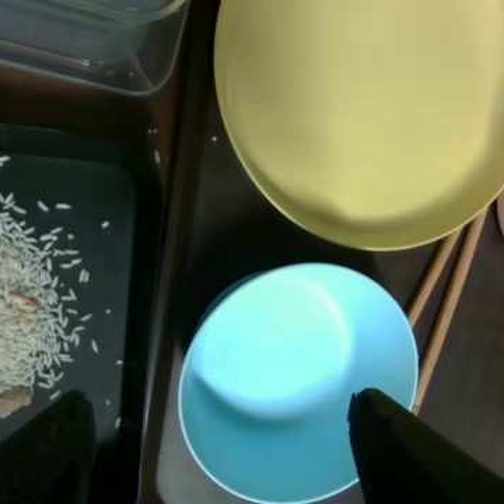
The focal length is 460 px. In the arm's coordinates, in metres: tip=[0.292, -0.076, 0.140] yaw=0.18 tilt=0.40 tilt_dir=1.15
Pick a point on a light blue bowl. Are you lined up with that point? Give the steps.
Light blue bowl: at (304, 340)
Spot straight below the gripper: (151, 283)
Error right in the picture: about 0.086 m
Error up in the picture: about -0.037 m
Picture right, in the arm's axes = (cos(yaw), sin(yaw)) = (cos(0.18), sin(0.18)) = (0.984, 0.179)
Picture up, in the arm's axes = (-sin(yaw), cos(yaw)) = (-0.179, 0.984)
Move = error right * picture right + error up * picture up = 0.086 * (0.984, 0.179) + (-0.037) * (-0.179, 0.984) = (0.091, -0.021) m
Goal = tip + move = (0.292, -0.076) + (0.091, -0.021) = (0.383, -0.097) m
Length of the move = sqrt(0.091^2 + (-0.021)^2) = 0.093 m
Lined up (within 0.02 m)? 0.093 >= 0.02, so no
